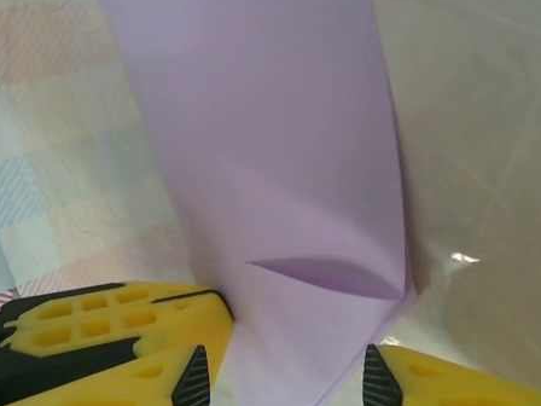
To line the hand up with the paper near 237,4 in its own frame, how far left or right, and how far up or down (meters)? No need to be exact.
0.01 meters to the left; 0.06 meters up
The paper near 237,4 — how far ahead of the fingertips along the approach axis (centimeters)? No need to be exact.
5 centimeters
